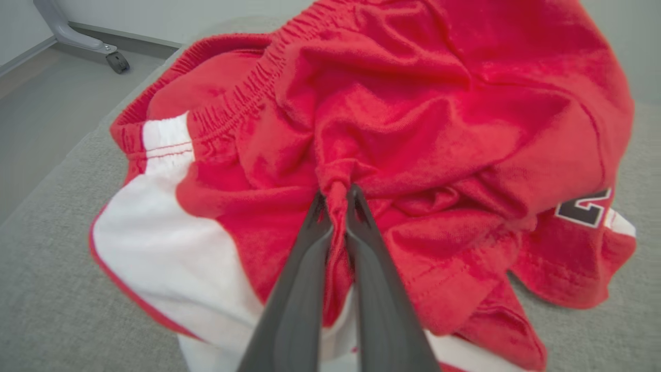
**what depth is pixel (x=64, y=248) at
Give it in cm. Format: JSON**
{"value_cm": 11.6}

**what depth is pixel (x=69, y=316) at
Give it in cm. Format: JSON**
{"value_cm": 10.3}

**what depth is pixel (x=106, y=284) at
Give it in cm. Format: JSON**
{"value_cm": 11.0}

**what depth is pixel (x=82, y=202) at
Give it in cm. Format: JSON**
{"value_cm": 12.8}

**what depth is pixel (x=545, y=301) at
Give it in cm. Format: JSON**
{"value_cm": 11.5}

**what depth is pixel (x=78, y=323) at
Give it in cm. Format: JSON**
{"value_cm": 10.2}

